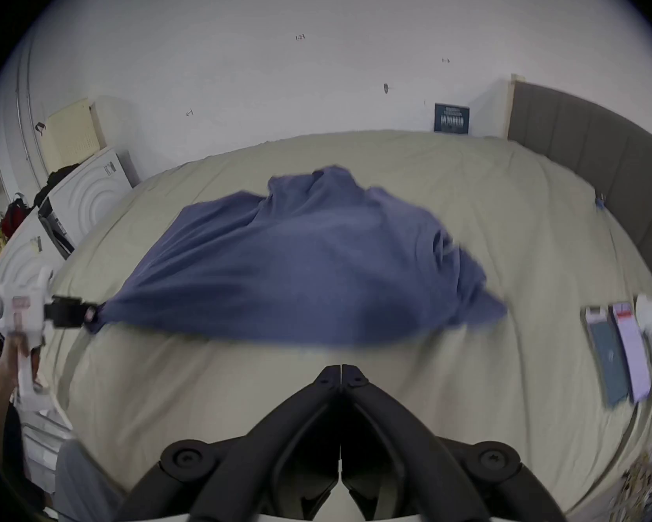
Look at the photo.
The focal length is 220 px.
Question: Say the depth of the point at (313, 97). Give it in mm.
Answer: In this image, the depth of the point at (313, 97) is roughly 827 millimetres.

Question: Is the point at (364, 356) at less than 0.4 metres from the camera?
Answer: yes

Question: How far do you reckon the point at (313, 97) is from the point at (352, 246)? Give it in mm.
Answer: The distance from the point at (313, 97) to the point at (352, 246) is 926 millimetres.

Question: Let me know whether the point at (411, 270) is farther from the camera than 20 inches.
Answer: no

